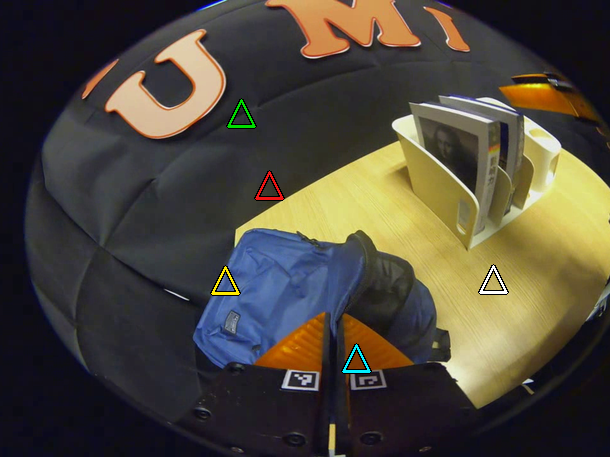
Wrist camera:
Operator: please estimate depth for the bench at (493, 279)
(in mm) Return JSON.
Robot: {"estimate_mm": 228}
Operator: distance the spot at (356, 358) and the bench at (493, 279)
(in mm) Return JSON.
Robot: {"estimate_mm": 339}
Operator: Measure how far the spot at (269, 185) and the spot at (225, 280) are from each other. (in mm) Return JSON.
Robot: {"estimate_mm": 356}
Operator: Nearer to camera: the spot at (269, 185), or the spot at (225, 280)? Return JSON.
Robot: {"estimate": "spot at (225, 280)"}
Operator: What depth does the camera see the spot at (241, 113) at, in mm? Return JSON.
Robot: {"estimate_mm": 401}
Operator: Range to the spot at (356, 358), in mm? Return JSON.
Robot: {"estimate_mm": 76}
